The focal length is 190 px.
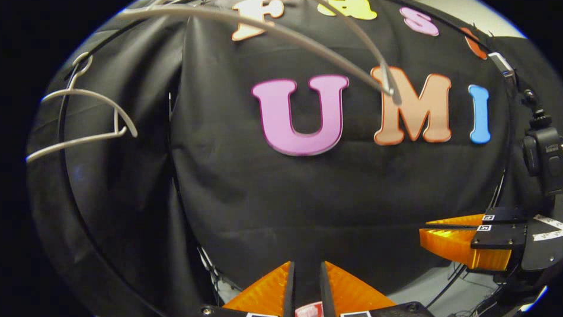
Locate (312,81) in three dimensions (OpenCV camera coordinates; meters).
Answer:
(0.075, -0.238, 0.470)

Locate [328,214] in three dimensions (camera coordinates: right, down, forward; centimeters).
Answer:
(14.4, 19.3, 54.6)

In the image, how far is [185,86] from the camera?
21.55 inches

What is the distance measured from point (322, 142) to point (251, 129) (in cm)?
20.3

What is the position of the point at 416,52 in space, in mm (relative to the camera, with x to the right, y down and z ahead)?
(389, -394, 382)

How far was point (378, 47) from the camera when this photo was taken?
1.318ft

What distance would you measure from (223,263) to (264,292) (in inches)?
26.59

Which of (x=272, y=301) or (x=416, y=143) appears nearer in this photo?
(x=272, y=301)

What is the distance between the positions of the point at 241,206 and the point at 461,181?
764 mm

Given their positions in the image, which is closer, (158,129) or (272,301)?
(272,301)

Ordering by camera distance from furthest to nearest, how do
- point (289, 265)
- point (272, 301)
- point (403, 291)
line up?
point (403, 291), point (289, 265), point (272, 301)

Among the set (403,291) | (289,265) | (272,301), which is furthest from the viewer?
(403,291)

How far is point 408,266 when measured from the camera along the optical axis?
1.523ft

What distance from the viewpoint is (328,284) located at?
91 millimetres

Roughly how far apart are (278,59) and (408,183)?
0.596 meters

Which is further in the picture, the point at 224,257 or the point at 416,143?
the point at 224,257

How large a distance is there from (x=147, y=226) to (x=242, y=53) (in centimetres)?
69.2

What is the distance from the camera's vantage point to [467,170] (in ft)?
1.357

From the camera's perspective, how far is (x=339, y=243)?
0.554 meters

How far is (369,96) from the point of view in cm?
44.0

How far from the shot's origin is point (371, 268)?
0.527m

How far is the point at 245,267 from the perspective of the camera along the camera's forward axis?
22.92 inches

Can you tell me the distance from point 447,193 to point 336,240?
17.27 inches
